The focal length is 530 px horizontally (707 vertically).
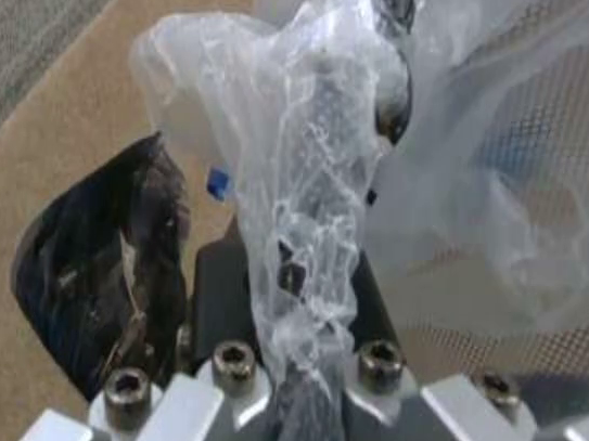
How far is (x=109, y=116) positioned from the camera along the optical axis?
0.513 meters

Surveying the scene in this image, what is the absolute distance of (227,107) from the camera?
0.408 feet

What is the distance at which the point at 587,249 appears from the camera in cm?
23.4

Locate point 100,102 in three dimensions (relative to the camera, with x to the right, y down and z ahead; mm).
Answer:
(-199, -91, 517)

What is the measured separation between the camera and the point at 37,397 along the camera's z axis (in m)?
0.385

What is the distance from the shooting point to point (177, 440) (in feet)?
0.265

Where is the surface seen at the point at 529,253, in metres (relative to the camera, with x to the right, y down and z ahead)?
(0.099, 0.011, 0.238)

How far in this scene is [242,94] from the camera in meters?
0.122

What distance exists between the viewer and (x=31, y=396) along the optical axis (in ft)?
1.258

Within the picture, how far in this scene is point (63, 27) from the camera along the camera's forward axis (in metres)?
0.547

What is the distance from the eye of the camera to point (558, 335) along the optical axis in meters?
0.243

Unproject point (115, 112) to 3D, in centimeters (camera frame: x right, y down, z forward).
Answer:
(-18.3, -8.3, 51.8)
